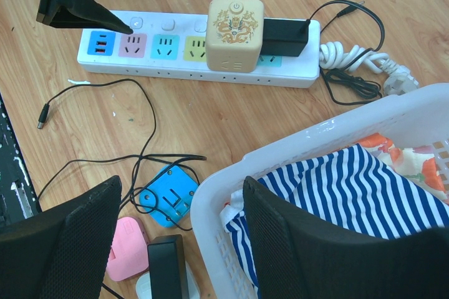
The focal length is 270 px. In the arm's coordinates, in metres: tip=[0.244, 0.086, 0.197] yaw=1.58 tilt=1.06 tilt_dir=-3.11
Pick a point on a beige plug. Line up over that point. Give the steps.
Beige plug: at (236, 17)
Going straight down, the gripper lands at: (194, 192)
Gap right in the picture ≈ 0.046 m
Gap up in the picture ≈ 0.172 m
Picture right, in the arm's axes = (cos(yaw), sin(yaw)) = (cos(1.58), sin(1.58)) = (-0.009, 1.000)
Picture up, in the arm's axes = (-sin(yaw), cos(yaw)) = (-1.000, -0.009)
Move = gap right × picture right + gap up × picture up = 0.046 × (-0.009, 1.000) + 0.172 × (-1.000, -0.009) = (-0.172, 0.044) m
Target = tip + move = (0.244, 0.086) + (-0.172, 0.044) = (0.072, 0.130) m
Length of the move = √((-0.172)² + 0.044²) = 0.178 m
Lined up before the move (within 0.02 m)? 0.178 ≥ 0.02, so no
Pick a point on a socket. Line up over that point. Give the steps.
Socket: at (133, 46)
Going straight down, the gripper lands at: (194, 192)
Gap right in the picture ≈ -0.077 m
Gap up in the picture ≈ 0.183 m
Picture right, in the arm's axes = (cos(yaw), sin(yaw)) = (cos(1.58), sin(1.58)) = (-0.009, 1.000)
Picture up, in the arm's axes = (-sin(yaw), cos(yaw)) = (-1.000, -0.009)
Move = gap right × picture right + gap up × picture up = -0.077 × (-0.009, 1.000) + 0.183 × (-1.000, -0.009) = (-0.182, -0.079) m
Target = tip + move = (0.244, 0.086) + (-0.182, -0.079) = (0.062, 0.007) m
Length of the move = √((-0.182)² + (-0.079)²) = 0.198 m
Lined up before the move (within 0.02 m)? 0.198 ≥ 0.02, so no
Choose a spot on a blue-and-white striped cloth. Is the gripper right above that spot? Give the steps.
Blue-and-white striped cloth: at (340, 185)
Going straight down, the gripper lands at: (194, 192)
Gap right in the picture ≈ 0.145 m
Gap up in the picture ≈ 0.006 m
Picture right, in the arm's axes = (cos(yaw), sin(yaw)) = (cos(1.58), sin(1.58)) = (-0.009, 1.000)
Picture up, in the arm's axes = (-sin(yaw), cos(yaw)) = (-1.000, -0.009)
Move = gap right × picture right + gap up × picture up = 0.145 × (-0.009, 1.000) + 0.006 × (-1.000, -0.009) = (-0.007, 0.145) m
Target = tip + move = (0.244, 0.086) + (-0.007, 0.145) = (0.237, 0.231) m
Length of the move = √((-0.007)² + 0.145²) = 0.145 m
Lined up (within 0.02 m)? 0.145 ≥ 0.02, so no
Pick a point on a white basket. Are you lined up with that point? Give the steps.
White basket: at (413, 118)
Going straight down, the gripper lands at: (194, 192)
Gap right in the picture ≈ 0.201 m
Gap up in the picture ≈ 0.063 m
Picture right, in the arm's axes = (cos(yaw), sin(yaw)) = (cos(1.58), sin(1.58)) = (-0.009, 1.000)
Picture up, in the arm's axes = (-sin(yaw), cos(yaw)) = (-1.000, -0.009)
Move = gap right × picture right + gap up × picture up = 0.201 × (-0.009, 1.000) + 0.063 × (-1.000, -0.009) = (-0.065, 0.200) m
Target = tip + move = (0.244, 0.086) + (-0.065, 0.200) = (0.179, 0.286) m
Length of the move = √((-0.065)² + 0.200²) = 0.210 m
Lined up (within 0.02 m)? 0.210 ≥ 0.02, so no
